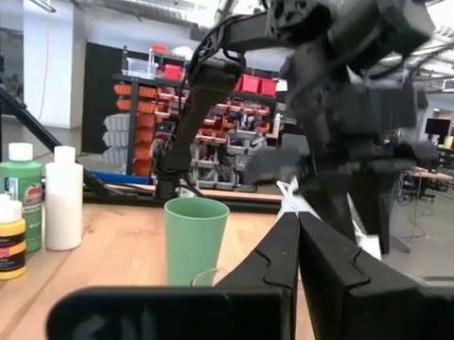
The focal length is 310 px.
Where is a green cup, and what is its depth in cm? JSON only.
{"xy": [187, 236], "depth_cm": 38.3}
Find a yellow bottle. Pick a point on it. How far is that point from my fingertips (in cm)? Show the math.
Where the fingertips would meet: pixel (296, 225), depth ≈ 10.9 cm
Yellow bottle: pixel (9, 245), depth ≈ 39.1 cm
Ahead = object depth - fingertip depth = 39.1 - 10.9 = 28.2 cm
Right of the fingertips ≈ -33.9 cm
Down from the fingertips ≈ 7.4 cm
Straight-line distance = √(ahead² + right² + down²) = √(28.2² + (-33.9)² + 7.4²) = 44.7 cm
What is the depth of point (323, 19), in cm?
28.3
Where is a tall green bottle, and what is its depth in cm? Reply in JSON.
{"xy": [20, 170], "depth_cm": 43.3}
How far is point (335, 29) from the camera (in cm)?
26.6
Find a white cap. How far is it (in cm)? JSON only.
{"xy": [20, 149], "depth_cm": 43.9}
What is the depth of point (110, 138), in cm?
244.4
